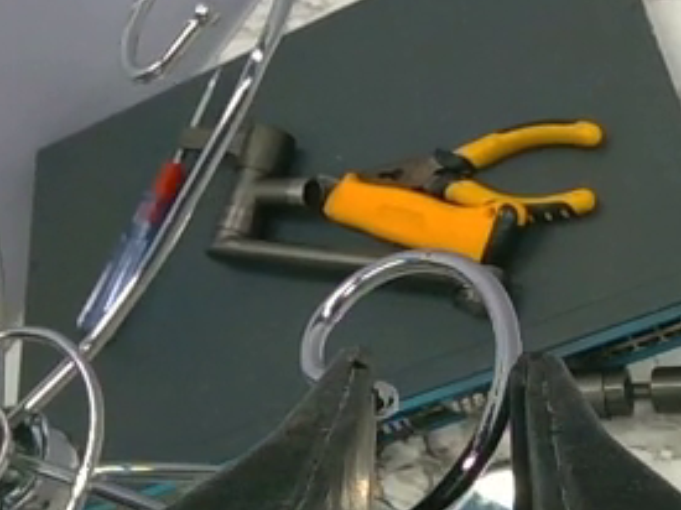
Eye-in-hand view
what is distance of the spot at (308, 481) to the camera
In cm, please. 9.7 centimetres.
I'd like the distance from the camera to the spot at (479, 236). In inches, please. 19.3 inches.
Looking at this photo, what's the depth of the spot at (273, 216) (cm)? 59.2 centimetres.
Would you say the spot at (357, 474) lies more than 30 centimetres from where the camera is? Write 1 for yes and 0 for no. 0
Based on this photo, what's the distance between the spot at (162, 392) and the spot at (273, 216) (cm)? 12.0 centimetres.
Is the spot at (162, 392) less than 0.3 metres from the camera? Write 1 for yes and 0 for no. 0
